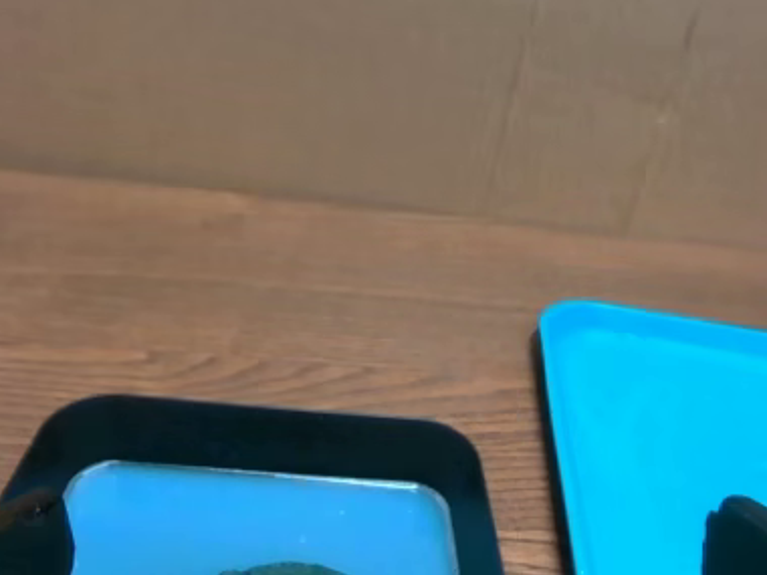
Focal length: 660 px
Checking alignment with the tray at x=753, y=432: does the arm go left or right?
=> Right
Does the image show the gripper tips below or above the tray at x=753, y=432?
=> Below
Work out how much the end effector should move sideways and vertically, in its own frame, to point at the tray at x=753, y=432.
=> Right 220 mm and down 176 mm
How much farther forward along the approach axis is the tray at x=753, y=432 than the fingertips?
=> Roughly 246 mm
